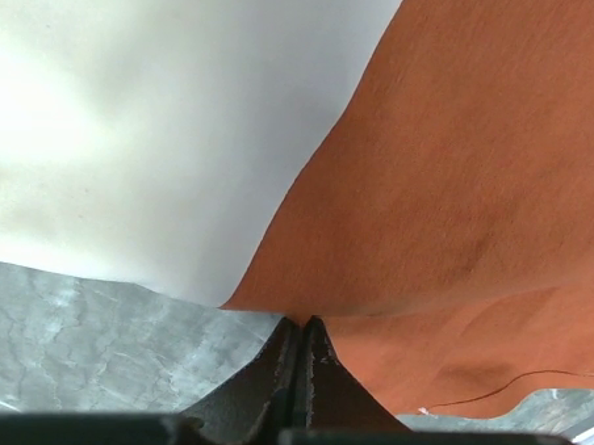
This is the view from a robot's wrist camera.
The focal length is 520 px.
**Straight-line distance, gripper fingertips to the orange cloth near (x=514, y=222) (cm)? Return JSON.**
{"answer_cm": 6.4}

